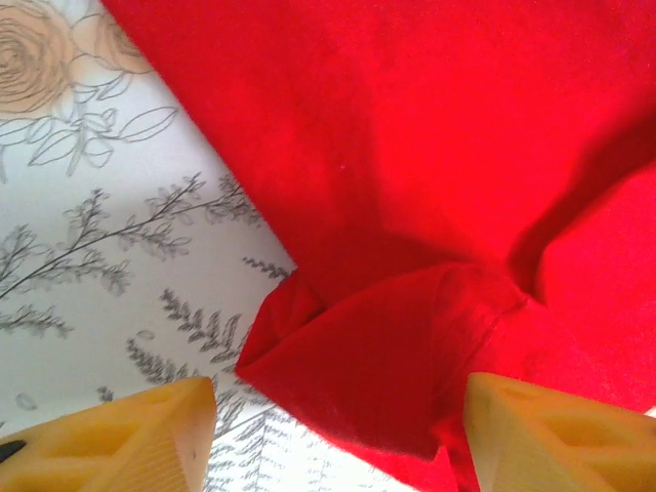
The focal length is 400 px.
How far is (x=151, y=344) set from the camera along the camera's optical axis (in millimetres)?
131

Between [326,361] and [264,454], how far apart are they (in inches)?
2.00

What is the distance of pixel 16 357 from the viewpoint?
127mm

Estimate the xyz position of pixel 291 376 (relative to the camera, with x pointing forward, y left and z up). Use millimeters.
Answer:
(114, 11, -37)

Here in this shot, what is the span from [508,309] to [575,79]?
3.58 inches

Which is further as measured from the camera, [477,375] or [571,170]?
[571,170]

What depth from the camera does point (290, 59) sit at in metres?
0.133

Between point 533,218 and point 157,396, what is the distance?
0.422ft

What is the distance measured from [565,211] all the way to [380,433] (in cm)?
9.9

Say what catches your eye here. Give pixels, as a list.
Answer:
- t-shirt [410,369]

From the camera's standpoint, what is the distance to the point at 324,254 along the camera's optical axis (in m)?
0.131

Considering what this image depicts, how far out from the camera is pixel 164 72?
0.428 feet

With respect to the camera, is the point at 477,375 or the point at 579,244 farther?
the point at 579,244

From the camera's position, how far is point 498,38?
13.9 cm

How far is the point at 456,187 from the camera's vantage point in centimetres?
13.8

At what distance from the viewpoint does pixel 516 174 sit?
0.140 m

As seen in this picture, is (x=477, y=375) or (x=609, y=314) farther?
(x=609, y=314)

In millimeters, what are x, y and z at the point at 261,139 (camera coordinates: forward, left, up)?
(133, 23, 35)
